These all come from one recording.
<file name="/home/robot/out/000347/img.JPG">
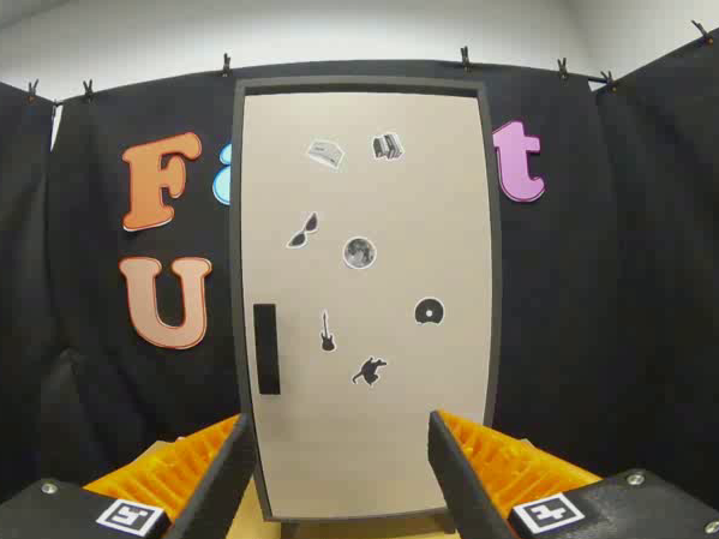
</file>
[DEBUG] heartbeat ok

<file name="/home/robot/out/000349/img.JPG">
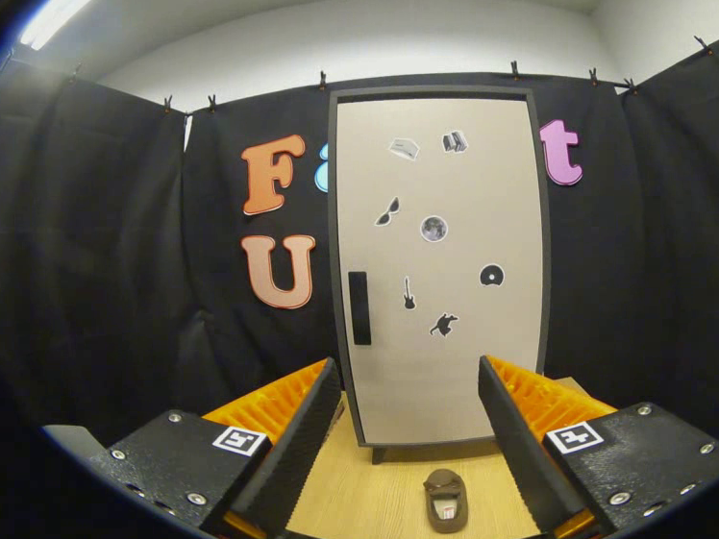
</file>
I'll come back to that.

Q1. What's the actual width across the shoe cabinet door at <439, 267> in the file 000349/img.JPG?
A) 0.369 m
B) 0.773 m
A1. A

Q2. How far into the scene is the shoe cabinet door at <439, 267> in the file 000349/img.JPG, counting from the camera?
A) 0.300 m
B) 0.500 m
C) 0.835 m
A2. B

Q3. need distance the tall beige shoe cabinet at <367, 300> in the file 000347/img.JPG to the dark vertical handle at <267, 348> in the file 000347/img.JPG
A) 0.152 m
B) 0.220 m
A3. A

